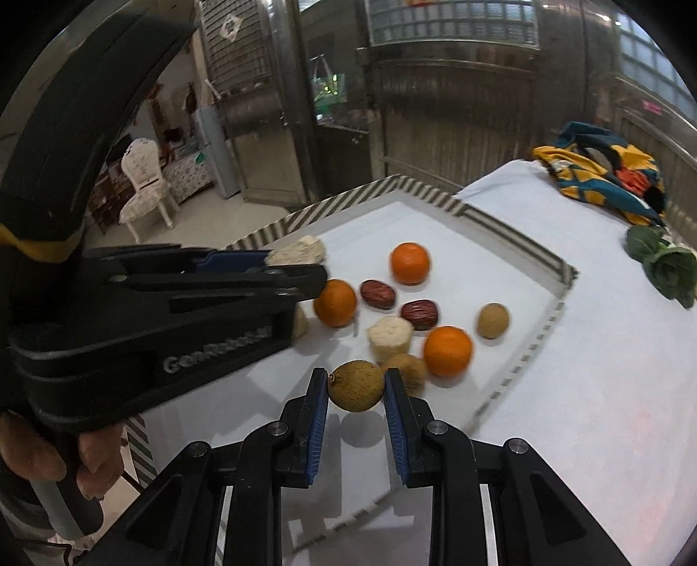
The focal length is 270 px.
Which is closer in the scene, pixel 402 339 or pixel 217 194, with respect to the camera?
pixel 402 339

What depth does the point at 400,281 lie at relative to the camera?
211 millimetres

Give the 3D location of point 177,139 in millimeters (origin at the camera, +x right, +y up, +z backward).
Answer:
(-3044, 3002, -3319)

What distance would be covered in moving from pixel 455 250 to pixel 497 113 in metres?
0.62

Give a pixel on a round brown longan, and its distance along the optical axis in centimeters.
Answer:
[356,385], 10.9 centimeters

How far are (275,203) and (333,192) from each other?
22.48 inches

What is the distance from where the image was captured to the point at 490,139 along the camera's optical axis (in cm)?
58.0

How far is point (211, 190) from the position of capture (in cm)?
266.6

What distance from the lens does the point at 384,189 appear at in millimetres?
287

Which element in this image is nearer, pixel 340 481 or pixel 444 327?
pixel 340 481

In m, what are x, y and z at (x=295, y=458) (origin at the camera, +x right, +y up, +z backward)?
(-0.016, -0.043, -0.069)

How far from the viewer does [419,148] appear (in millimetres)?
832

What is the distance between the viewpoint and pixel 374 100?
833 mm

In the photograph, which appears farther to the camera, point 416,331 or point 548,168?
point 548,168

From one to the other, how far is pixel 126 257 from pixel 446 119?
0.91m

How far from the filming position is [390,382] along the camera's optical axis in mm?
110

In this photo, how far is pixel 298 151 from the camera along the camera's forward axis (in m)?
1.58

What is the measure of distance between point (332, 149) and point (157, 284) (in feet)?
5.82
